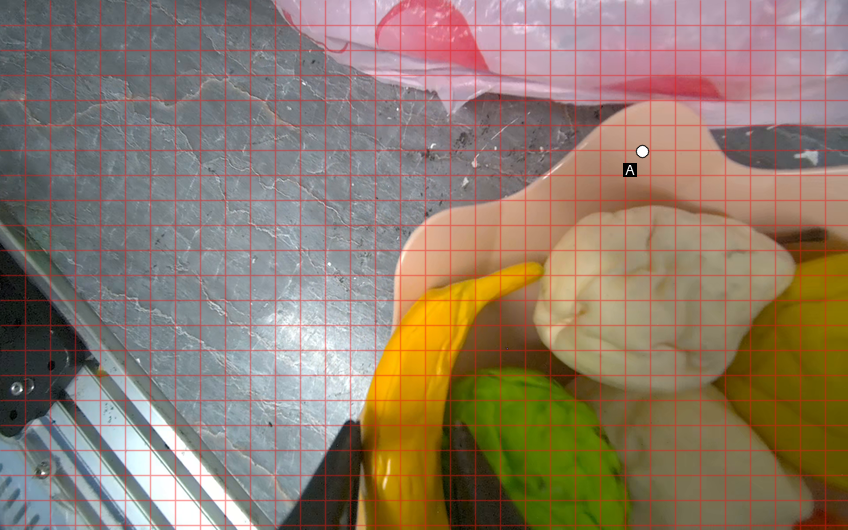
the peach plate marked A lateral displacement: 9.6 centimetres to the right
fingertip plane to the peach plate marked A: 6.1 centimetres
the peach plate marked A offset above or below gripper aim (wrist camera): 7.2 centimetres up
